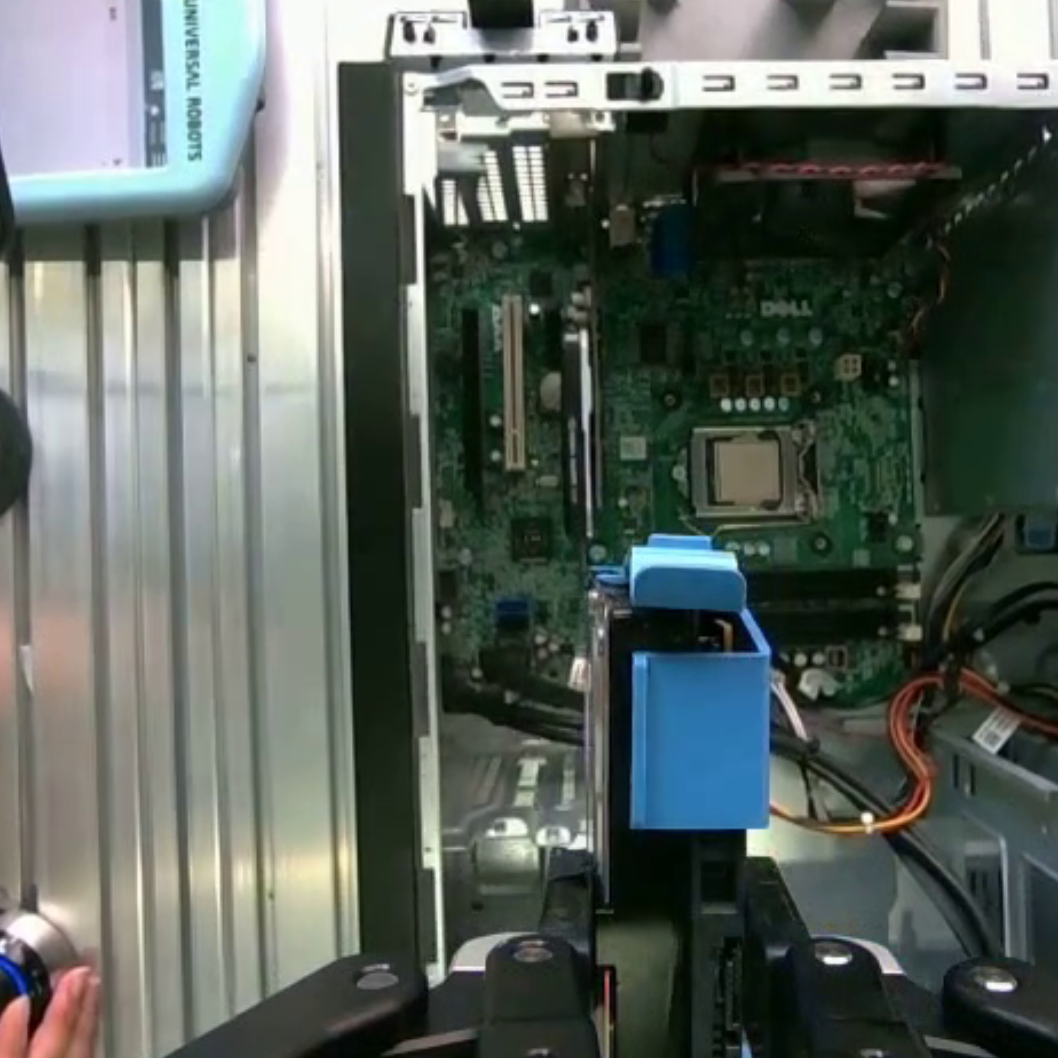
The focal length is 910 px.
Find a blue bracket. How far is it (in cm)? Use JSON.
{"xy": [701, 701], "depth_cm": 12.9}
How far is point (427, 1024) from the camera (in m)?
0.103
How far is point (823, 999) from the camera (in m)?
0.099
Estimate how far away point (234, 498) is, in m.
0.465
